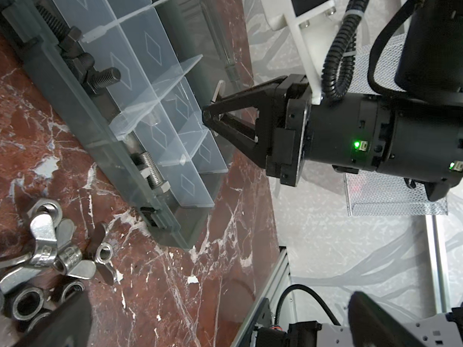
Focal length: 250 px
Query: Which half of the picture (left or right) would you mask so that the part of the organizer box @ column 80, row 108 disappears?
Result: Left.
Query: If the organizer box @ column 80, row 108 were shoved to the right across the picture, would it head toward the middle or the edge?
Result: The middle.
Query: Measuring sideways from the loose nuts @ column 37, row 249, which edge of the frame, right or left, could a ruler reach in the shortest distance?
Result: Left.
